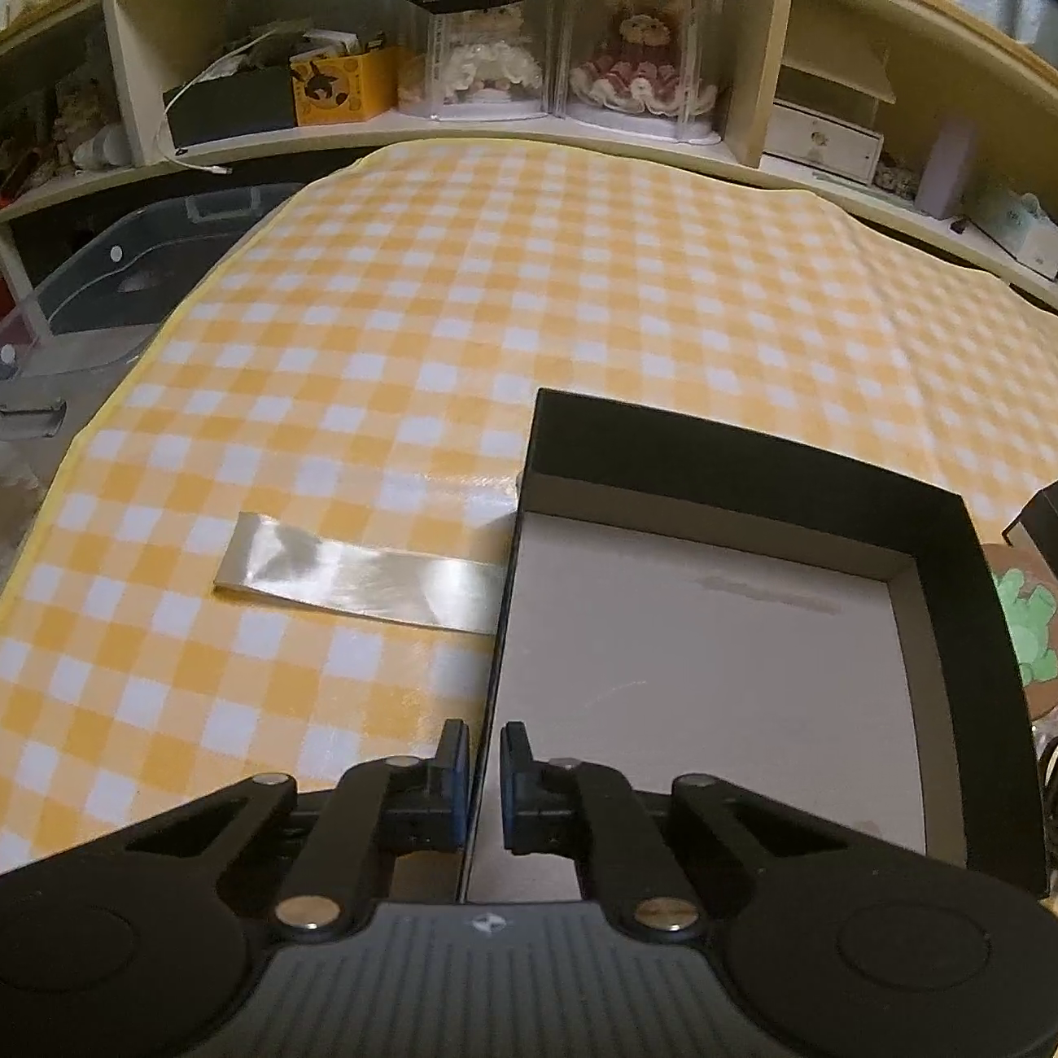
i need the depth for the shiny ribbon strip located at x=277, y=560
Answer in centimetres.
23.7 centimetres.
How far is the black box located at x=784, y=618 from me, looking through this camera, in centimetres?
24.2 centimetres.
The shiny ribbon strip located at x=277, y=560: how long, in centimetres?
11.4 centimetres.
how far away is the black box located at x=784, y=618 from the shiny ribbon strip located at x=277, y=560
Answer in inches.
8.5 inches.
